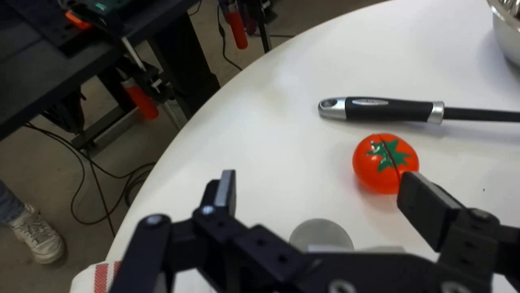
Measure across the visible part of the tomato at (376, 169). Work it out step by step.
Actual size ≈ 5.7 cm
Edge pixels: (361, 186), (404, 140)
Size in pixels = √((404 − 361)² + (186 − 140)²) = 63 px
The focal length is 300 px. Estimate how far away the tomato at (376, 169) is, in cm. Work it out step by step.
Distance from the camera = focal length × actual size ÷ size in pixels = 300 × 5.7 ÷ 63 = 27.1 cm
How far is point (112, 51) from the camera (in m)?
0.326
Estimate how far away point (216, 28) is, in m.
1.766
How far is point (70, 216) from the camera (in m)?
1.196
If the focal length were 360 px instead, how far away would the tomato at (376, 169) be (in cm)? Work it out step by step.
Distance from the camera = focal length × actual size ÷ size in pixels = 360 × 5.7 ÷ 63 = 32.6 cm
